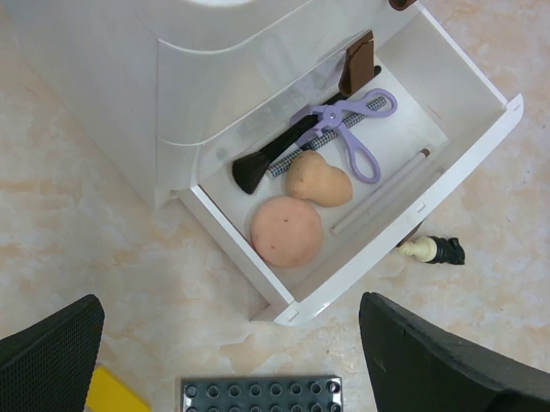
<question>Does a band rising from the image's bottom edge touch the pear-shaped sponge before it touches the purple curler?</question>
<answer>yes</answer>
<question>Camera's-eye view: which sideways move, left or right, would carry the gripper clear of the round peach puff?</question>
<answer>left</answer>
